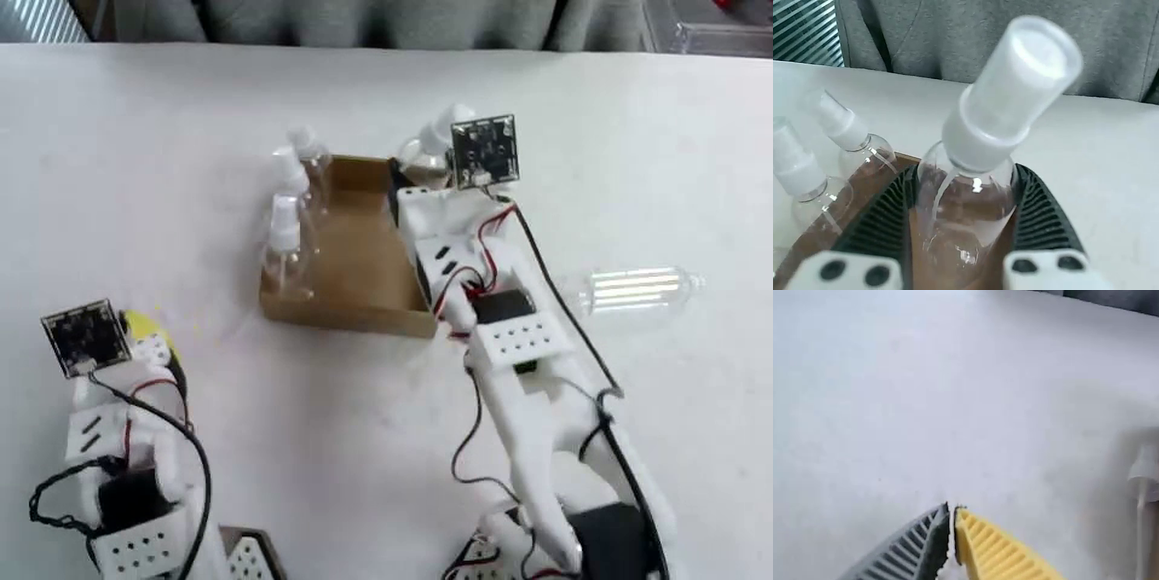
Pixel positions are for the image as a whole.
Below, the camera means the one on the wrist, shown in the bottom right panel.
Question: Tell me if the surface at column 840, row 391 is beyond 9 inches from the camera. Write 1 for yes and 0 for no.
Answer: 1

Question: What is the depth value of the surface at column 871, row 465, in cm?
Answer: 25.7 centimeters

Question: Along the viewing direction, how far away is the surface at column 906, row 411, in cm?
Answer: 29.4 centimeters

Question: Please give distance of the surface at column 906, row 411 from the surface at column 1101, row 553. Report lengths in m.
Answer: 0.182 meters

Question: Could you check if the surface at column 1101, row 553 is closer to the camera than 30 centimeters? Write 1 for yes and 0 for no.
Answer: 1

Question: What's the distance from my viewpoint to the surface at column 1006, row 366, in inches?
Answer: 13.3 inches

